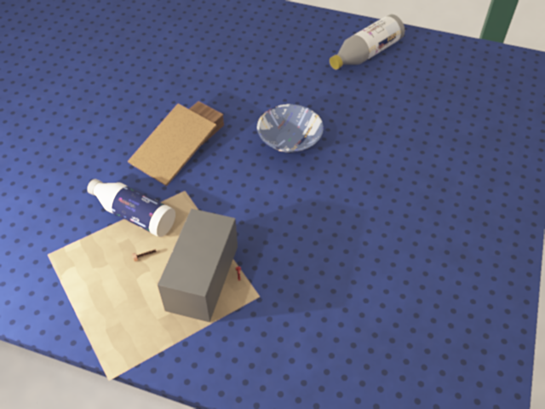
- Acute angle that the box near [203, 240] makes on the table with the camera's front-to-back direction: 15 degrees
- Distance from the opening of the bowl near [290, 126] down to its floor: 1.6 inches
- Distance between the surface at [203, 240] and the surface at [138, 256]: 5.9 inches
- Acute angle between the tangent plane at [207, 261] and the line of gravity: 90 degrees
